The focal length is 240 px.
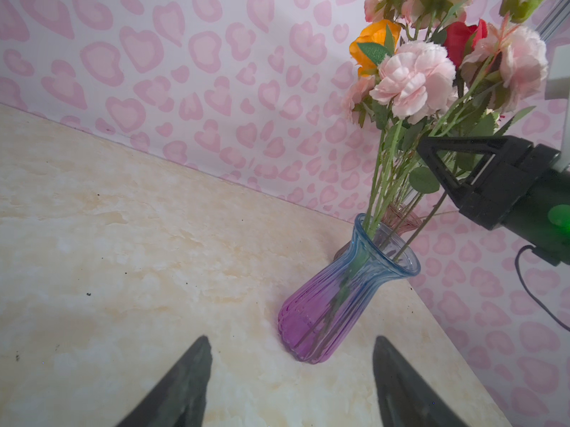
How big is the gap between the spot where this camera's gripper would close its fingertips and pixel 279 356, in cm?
30.8

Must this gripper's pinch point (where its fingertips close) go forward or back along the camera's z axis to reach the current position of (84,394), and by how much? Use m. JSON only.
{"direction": "forward", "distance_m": 0.138}

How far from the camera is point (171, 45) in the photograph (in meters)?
0.487

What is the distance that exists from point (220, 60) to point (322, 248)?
1.607 ft

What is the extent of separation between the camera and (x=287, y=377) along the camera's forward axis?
34.6cm

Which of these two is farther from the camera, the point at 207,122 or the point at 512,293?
the point at 512,293

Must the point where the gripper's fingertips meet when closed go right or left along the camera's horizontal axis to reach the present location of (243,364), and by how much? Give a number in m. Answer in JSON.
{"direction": "left", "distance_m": 0.057}

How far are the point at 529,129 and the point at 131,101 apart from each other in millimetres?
1039

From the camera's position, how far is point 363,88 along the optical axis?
1.256 ft

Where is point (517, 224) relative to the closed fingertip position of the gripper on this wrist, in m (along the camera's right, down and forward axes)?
(0.187, -0.043, 0.096)

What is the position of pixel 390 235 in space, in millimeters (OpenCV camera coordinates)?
(154, 31, 346)

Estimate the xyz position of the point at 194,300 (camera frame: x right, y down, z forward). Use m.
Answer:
(-0.133, 0.120, 0.357)

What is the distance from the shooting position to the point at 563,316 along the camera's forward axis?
55.1 cm

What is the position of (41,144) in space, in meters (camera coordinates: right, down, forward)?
(-0.419, -0.112, 0.422)

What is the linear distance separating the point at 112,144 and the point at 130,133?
0.174ft

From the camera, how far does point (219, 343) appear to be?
331 millimetres

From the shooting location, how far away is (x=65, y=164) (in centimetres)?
41.7

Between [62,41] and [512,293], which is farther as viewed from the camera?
[512,293]

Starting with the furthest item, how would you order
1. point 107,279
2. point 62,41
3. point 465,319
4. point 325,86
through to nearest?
point 465,319 → point 325,86 → point 62,41 → point 107,279

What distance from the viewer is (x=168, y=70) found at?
0.510 metres

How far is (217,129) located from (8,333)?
491 millimetres

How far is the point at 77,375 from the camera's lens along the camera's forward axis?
0.238 meters

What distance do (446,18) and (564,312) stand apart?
691 mm

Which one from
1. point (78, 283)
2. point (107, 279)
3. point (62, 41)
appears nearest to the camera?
point (78, 283)

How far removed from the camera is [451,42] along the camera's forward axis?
0.877ft

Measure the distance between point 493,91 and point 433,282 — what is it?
0.702 m

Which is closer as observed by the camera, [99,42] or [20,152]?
[20,152]
